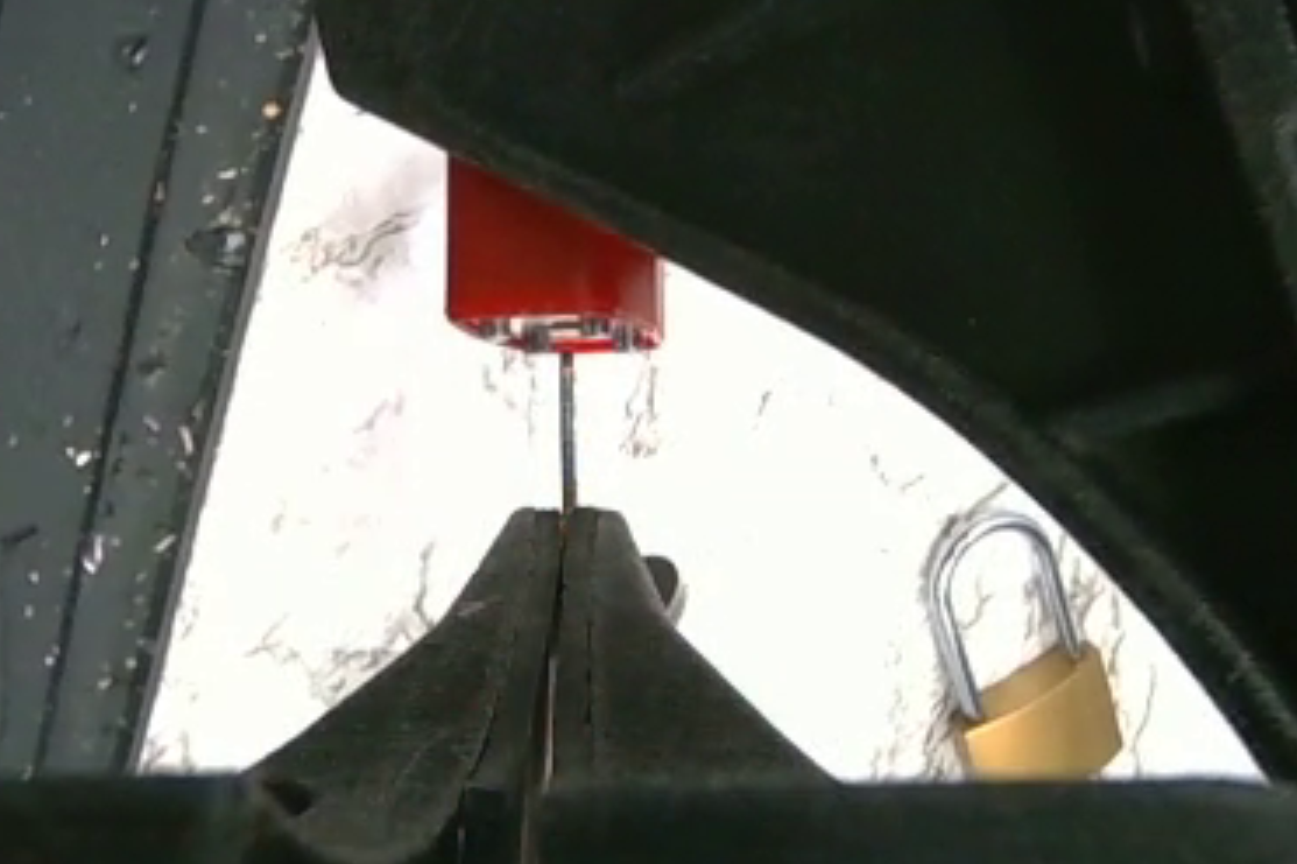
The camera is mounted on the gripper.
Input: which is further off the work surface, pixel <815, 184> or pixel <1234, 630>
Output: The one that's higher is pixel <1234, 630>.
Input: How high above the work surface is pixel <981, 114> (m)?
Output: Measured up from the work surface, pixel <981, 114> is at 0.247 m.
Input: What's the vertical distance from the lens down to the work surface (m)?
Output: The lens's height over the work surface is 0.331 m.
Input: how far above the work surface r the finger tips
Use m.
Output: The tool tip's height over the work surface is 0.204 m.
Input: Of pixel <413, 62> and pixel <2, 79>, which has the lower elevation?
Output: Of pixel <413, 62> and pixel <2, 79>, pixel <2, 79> is lower.
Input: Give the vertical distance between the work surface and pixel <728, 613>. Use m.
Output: Measured up from the work surface, pixel <728, 613> is at 0.000 m.
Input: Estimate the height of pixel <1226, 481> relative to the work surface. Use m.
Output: Measured up from the work surface, pixel <1226, 481> is at 0.269 m.
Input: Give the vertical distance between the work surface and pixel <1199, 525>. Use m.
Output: Relative to the work surface, the height of pixel <1199, 525> is 0.269 m.
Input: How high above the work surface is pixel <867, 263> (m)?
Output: Measured up from the work surface, pixel <867, 263> is at 0.243 m.
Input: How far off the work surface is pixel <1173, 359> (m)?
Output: Pixel <1173, 359> is 0.263 m above the work surface.
